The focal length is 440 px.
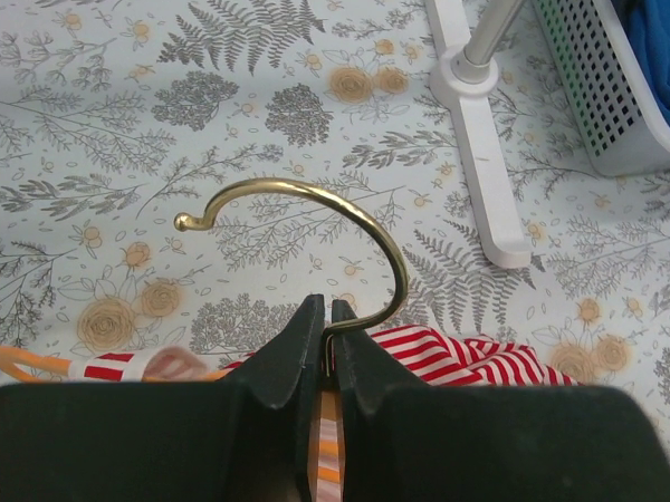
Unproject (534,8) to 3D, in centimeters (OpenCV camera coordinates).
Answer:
(21.2, -25.8, 46.4)

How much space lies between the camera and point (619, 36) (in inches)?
12.86

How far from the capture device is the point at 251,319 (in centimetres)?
33.0

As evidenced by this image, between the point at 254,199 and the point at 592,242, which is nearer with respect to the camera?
the point at 254,199

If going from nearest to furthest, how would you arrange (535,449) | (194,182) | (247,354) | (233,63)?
(535,449) → (247,354) → (194,182) → (233,63)

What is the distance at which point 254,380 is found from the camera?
79 mm

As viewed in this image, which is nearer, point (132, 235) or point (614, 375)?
point (132, 235)

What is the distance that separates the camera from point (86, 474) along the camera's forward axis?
3.0 cm

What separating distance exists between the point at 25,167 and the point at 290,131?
212 millimetres

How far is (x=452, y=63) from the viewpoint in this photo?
0.391 meters

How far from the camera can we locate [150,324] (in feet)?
1.044

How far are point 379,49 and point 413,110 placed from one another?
0.237 feet

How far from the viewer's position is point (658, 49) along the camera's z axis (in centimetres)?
31.7

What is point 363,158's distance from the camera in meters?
0.384

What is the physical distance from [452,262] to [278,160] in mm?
170

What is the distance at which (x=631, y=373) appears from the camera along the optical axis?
1.195 feet

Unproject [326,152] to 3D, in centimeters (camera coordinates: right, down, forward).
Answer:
(-0.7, -8.5, 38.0)

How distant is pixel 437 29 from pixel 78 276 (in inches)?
15.16

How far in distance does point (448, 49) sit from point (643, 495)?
16.98 inches

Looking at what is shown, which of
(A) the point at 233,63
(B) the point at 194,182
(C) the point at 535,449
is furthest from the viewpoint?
(A) the point at 233,63

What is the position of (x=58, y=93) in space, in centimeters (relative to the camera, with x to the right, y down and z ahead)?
(-22.9, -13.1, 35.9)

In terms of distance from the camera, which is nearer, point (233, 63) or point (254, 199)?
point (254, 199)

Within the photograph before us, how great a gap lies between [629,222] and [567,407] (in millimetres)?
456
